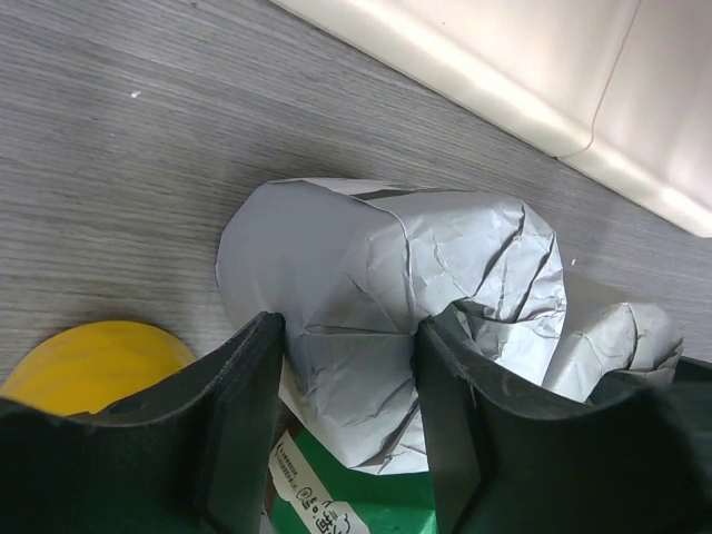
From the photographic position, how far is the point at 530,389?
8.3cm

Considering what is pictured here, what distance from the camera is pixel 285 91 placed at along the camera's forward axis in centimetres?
20.1

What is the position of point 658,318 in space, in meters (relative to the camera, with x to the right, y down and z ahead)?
(0.140, 0.023, 0.200)

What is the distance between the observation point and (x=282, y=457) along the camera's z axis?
0.23 metres

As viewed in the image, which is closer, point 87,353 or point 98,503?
point 98,503

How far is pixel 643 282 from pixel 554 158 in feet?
0.60

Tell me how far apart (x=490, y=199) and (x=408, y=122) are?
113 mm

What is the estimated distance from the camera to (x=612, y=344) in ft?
0.62

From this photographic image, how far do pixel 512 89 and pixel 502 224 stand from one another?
12.6cm

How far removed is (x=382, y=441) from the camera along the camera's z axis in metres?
0.14

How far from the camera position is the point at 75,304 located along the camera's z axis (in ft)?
0.60

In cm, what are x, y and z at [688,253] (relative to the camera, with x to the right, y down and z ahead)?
(32.2, -1.6, 42.0)

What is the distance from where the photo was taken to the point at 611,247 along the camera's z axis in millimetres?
356

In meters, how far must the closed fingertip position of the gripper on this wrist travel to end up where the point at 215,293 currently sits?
0.09

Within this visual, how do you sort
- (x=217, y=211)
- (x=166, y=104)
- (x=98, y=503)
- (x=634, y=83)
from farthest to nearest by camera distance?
(x=634, y=83)
(x=217, y=211)
(x=166, y=104)
(x=98, y=503)

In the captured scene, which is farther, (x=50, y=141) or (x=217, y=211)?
(x=217, y=211)

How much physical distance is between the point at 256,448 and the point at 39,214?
0.14 meters

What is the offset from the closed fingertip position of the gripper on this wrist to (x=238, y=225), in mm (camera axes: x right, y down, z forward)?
(-49, -38, 42)

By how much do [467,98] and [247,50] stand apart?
114mm

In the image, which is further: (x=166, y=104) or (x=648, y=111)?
(x=648, y=111)

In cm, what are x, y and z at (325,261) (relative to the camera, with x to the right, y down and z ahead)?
(-0.9, -0.2, 12.9)

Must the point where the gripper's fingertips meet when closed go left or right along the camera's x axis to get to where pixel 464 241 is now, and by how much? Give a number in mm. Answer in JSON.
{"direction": "right", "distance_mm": 36}

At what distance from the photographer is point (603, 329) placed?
183mm

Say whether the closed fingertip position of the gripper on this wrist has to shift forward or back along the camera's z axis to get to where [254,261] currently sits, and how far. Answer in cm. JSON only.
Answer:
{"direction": "forward", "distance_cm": 1.9}

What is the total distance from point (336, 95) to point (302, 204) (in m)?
0.09

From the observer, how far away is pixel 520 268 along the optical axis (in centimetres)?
14.5

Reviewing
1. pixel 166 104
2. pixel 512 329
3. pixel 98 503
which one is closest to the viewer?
pixel 98 503
